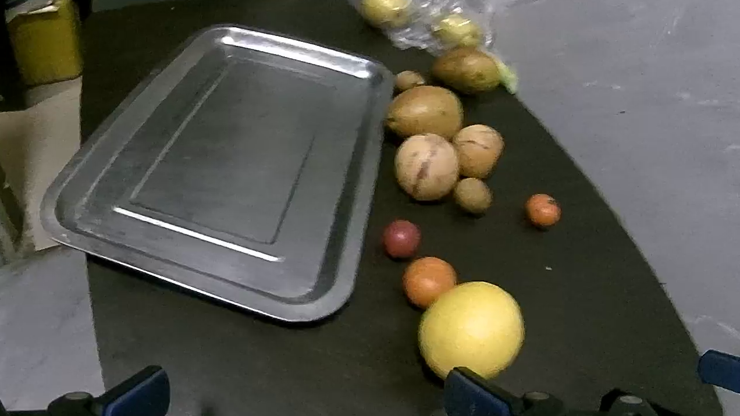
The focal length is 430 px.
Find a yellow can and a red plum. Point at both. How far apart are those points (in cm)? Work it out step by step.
Yellow can: pixel (45, 46), depth ≈ 126.6 cm
Red plum: pixel (401, 238), depth ≈ 27.0 cm
Offset across the image ≈ 134.0 cm
Depth offset = 126.6 − 27.0 = 99.6 cm
Total distance = √(offset across the image² + depth offset²) = √(134.0² + 99.6²) = 167.0 cm
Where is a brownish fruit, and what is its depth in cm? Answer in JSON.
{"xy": [466, 70], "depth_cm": 39.7}
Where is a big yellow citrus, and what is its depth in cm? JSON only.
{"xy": [472, 330], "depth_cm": 20.4}
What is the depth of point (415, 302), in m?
0.255
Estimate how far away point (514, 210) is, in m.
0.339
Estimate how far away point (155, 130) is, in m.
0.314
